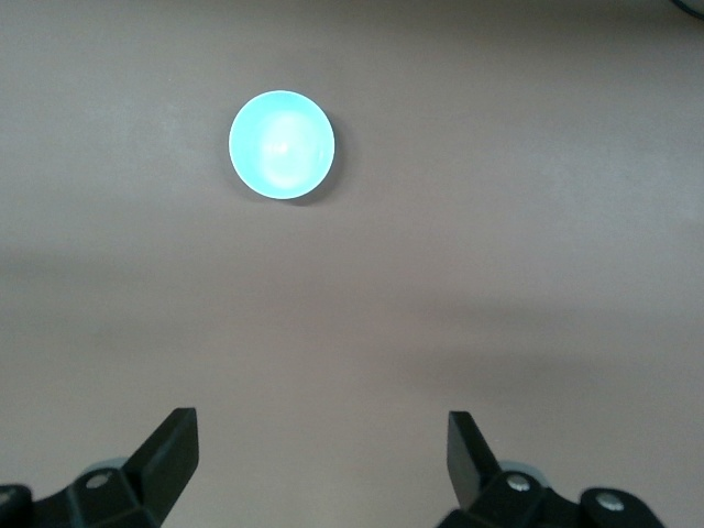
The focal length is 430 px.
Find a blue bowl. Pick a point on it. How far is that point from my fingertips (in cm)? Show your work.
Where the fingertips would meet: at (326, 420), depth ≈ 16.4 cm
Blue bowl: at (282, 140), depth ≈ 51.6 cm
Ahead = object depth - fingertip depth = 51.6 - 16.4 = 35.2 cm
Right of the fingertips ≈ -7.7 cm
Down from the fingertips ≈ -21.2 cm
Total distance = sqrt(ahead^2 + right^2 + down^2) = sqrt(35.2^2 + (-7.7)^2 + (-21.2)^2) = 41.8 cm
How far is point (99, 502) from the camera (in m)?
0.098
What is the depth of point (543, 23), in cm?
50.9
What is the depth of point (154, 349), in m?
0.559
